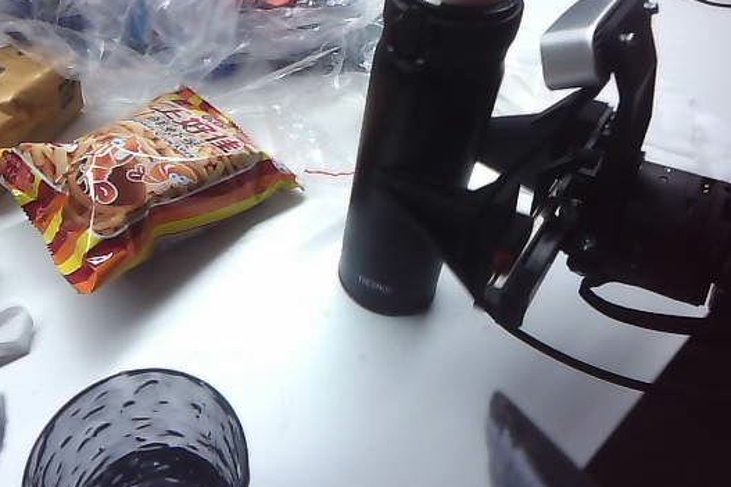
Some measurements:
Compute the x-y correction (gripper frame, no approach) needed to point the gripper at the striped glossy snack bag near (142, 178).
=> Left 8.7 cm; down 11.1 cm.
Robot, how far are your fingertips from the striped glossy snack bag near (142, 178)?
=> 29.7 cm.
